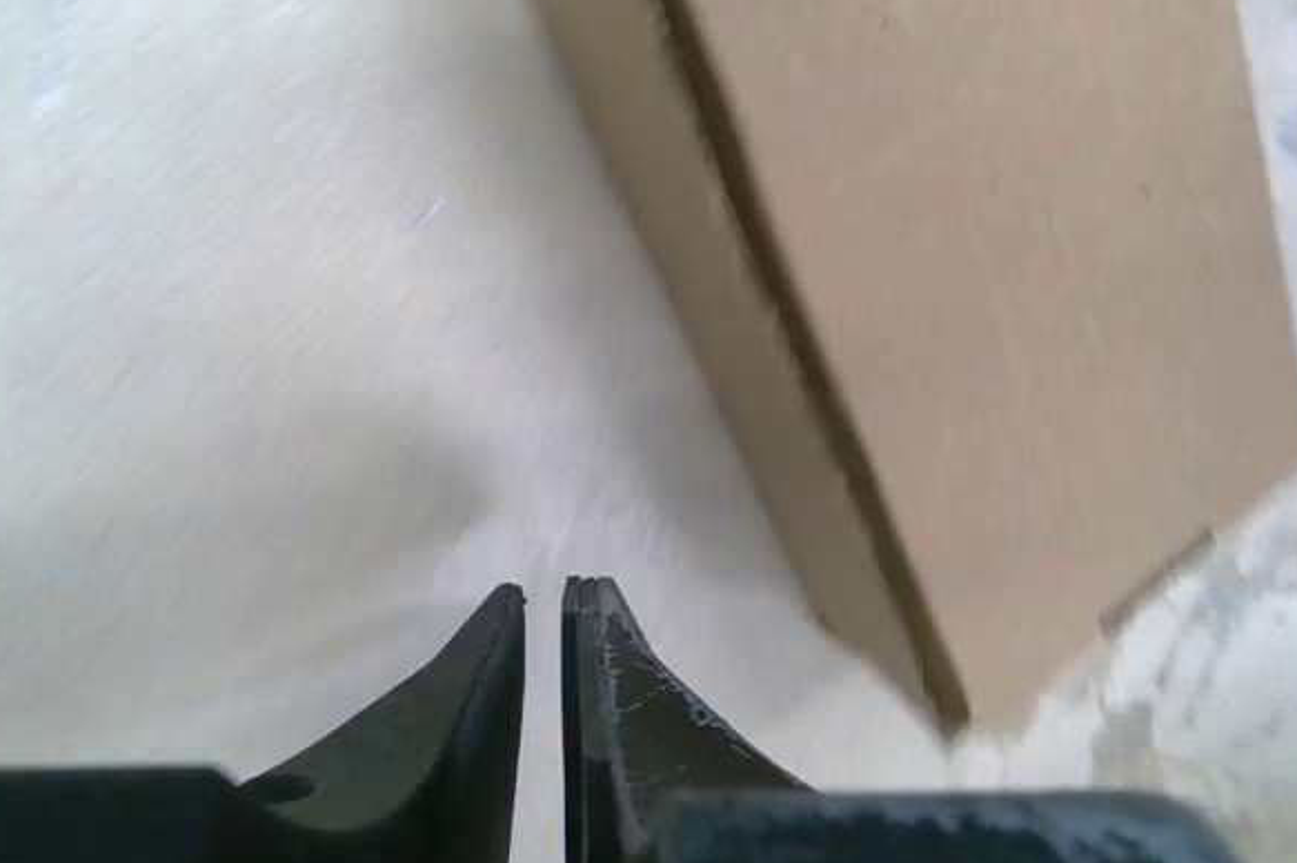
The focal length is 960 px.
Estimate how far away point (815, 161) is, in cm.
12.6
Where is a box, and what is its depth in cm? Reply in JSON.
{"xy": [911, 87], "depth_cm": 12.9}
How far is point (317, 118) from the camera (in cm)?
14.8
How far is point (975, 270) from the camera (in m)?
0.141
